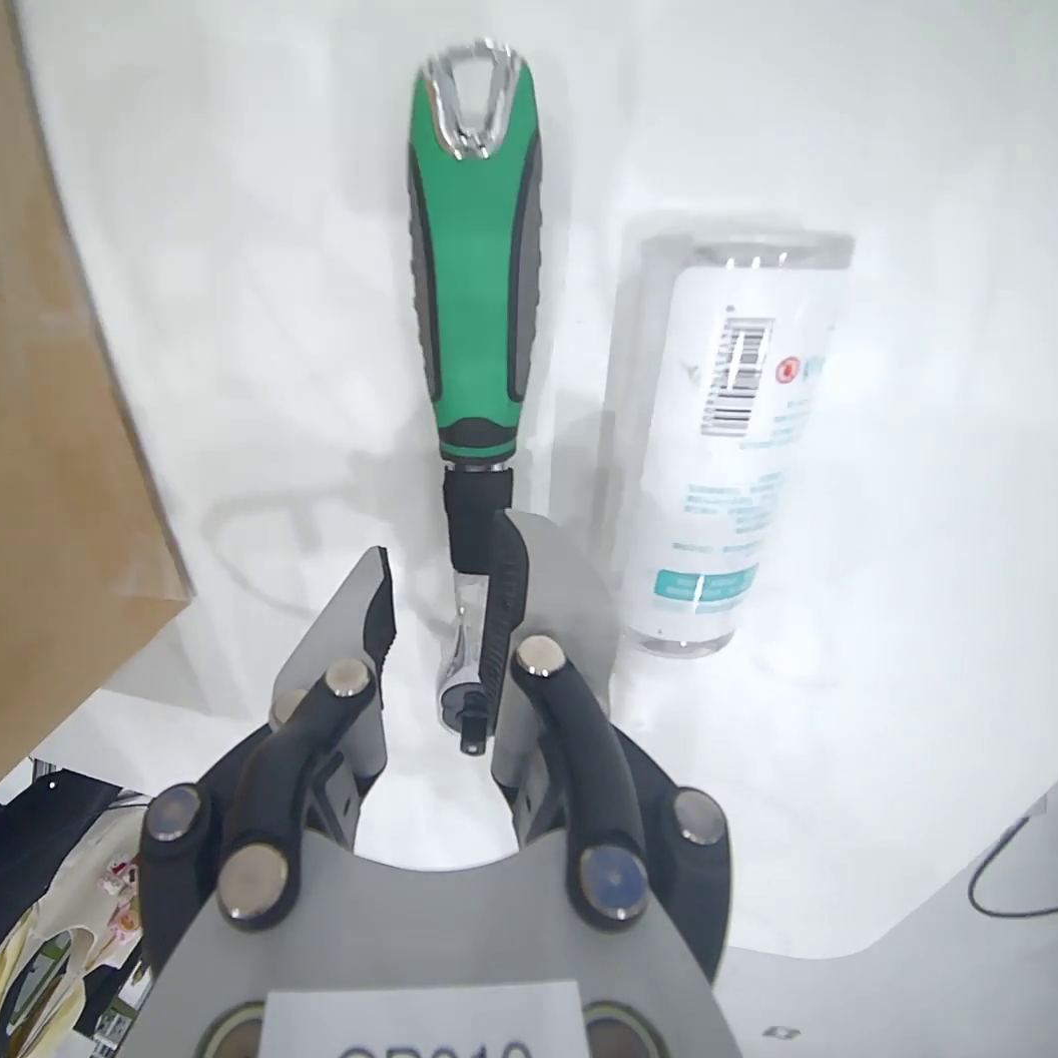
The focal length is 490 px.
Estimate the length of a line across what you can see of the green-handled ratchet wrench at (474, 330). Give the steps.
Physical span ~ 20.7 cm
Edge pixels: (474, 43), (474, 754)
Span in the image = 754 - 43 = 711 px
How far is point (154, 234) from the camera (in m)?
0.141
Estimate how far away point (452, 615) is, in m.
0.191
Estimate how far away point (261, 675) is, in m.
0.242
